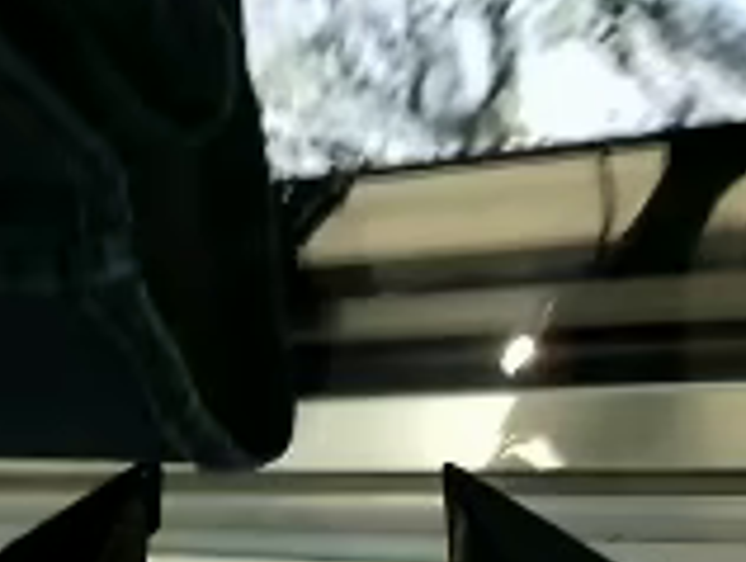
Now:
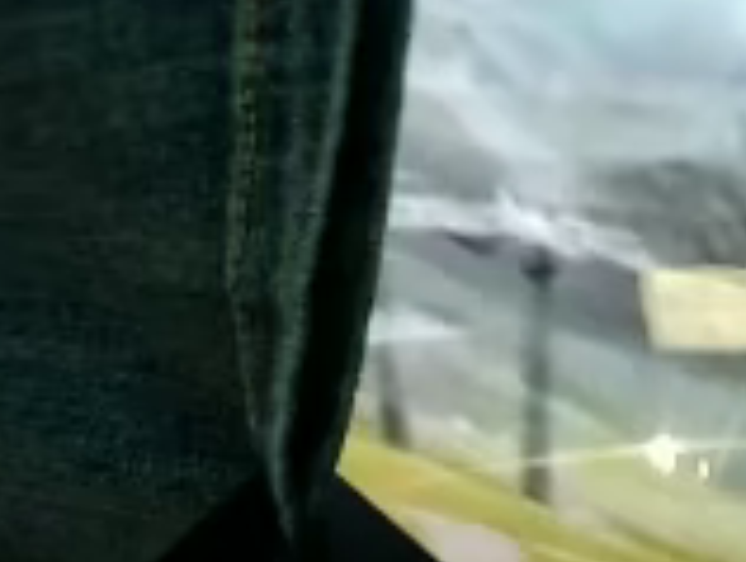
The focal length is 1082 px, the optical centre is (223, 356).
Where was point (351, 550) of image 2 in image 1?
on the gripper
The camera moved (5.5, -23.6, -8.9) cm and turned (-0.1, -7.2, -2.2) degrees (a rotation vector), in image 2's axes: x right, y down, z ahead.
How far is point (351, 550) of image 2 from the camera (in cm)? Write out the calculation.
Same point in image 1: it moves with the camera, so can't triangulate
Depth ~ 13.7 cm
